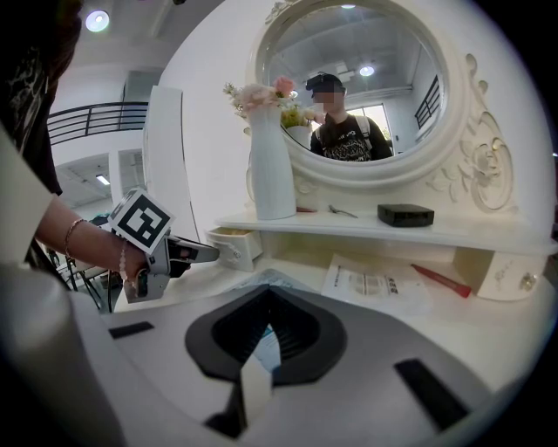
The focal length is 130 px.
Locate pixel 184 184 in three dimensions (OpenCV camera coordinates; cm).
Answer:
(-66.7, -27.3, 82.2)

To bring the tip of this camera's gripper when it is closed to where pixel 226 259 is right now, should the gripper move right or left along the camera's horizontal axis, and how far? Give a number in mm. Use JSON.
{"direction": "left", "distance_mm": 99}

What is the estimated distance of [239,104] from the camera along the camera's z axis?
23.0cm

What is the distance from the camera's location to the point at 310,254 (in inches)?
11.09

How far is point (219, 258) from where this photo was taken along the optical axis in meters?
0.272

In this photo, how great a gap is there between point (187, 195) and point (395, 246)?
111.9 cm

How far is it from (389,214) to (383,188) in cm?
9.2

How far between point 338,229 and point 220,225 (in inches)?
10.48

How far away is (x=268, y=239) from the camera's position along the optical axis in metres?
0.279

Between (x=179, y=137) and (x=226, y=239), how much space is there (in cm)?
102.0

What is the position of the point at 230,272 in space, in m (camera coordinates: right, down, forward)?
(-0.092, 0.101, 0.246)

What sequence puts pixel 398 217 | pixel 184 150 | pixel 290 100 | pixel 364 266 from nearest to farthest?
pixel 398 217
pixel 364 266
pixel 290 100
pixel 184 150

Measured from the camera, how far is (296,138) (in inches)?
12.81

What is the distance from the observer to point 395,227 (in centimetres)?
13.2

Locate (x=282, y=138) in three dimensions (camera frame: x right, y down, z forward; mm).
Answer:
(11, -172, 244)

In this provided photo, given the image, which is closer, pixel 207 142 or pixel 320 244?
pixel 320 244

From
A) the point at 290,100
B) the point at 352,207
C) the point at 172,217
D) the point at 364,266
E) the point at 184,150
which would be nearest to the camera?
the point at 172,217

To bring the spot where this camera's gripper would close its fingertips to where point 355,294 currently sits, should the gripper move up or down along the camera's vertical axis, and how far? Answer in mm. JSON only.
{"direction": "down", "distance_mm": 46}

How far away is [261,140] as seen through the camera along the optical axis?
0.235 m

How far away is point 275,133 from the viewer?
0.768ft

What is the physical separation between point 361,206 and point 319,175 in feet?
0.347

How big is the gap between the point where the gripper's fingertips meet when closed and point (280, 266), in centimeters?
15.1

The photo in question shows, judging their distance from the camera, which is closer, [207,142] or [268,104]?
[268,104]

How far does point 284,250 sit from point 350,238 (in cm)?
15.2

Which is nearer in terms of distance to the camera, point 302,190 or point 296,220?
point 296,220

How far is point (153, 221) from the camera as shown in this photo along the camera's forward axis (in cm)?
13.6

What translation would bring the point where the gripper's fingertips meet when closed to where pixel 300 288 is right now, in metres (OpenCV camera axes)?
(0.043, 0.046, 0.076)
